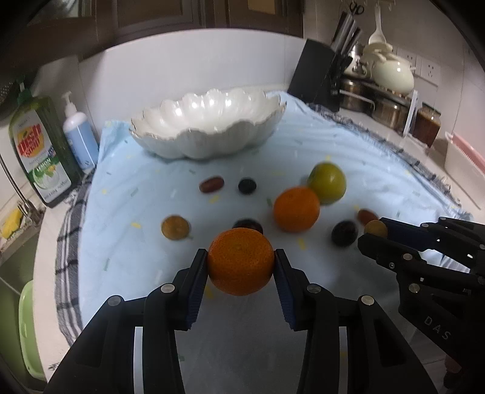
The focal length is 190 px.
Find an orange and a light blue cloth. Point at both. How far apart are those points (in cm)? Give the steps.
Orange: at (241, 255), depth: about 10.3 cm
Light blue cloth: at (239, 346), depth: about 10.8 cm
Difference across the image: about 7.5 cm
Depth difference = 10.8 - 10.3 = 0.5 cm
Distance = sqrt(difference across the image^2 + depth difference^2) = sqrt(7.5^2 + 0.5^2) = 7.5 cm
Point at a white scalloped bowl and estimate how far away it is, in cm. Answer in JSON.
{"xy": [214, 123], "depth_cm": 37.5}
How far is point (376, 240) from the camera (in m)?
0.108
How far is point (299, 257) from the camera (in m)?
0.159
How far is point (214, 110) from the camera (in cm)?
39.7
